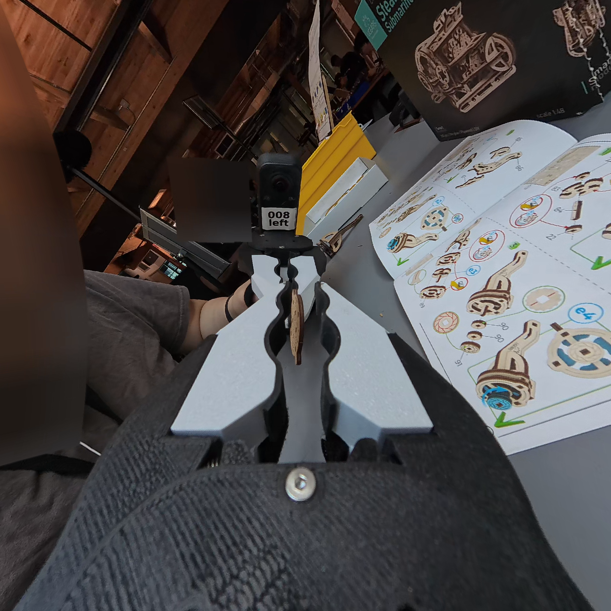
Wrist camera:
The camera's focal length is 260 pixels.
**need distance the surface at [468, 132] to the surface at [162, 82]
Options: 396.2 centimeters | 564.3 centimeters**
564.3 centimeters

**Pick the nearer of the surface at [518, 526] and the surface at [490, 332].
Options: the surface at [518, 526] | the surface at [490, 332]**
the surface at [518, 526]

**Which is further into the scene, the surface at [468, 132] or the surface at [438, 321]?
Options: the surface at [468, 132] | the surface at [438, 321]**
the surface at [468, 132]

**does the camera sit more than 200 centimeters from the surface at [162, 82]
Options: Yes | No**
Yes

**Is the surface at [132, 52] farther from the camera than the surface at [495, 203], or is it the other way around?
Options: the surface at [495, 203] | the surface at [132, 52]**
the surface at [132, 52]

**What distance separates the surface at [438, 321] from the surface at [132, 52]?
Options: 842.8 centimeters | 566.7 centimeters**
566.7 centimeters

